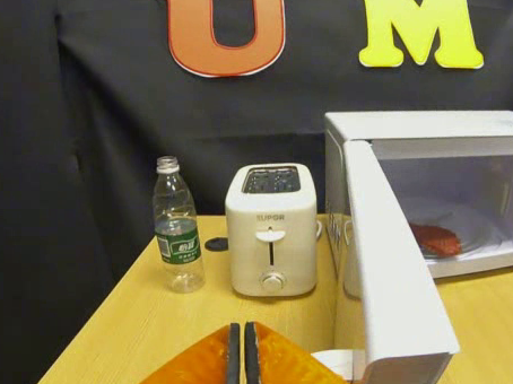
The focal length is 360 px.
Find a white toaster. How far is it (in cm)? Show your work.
Pixel: (274, 227)
Endpoints: (227, 233), (318, 226)
Apparent size = sqrt((318 - 227)**2 + (233 - 226)**2) = 91 px
Physical size ~ 11.4 cm
Distance from the camera = focal length * physical size / apparent size = 360 * 11.4 / 91 = 45.1 cm
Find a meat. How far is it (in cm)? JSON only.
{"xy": [440, 241], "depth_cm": 45.6}
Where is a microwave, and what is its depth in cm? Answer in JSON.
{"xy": [460, 184], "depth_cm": 57.6}
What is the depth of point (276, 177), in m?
0.534
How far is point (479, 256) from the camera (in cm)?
41.9
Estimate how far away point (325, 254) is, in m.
0.569
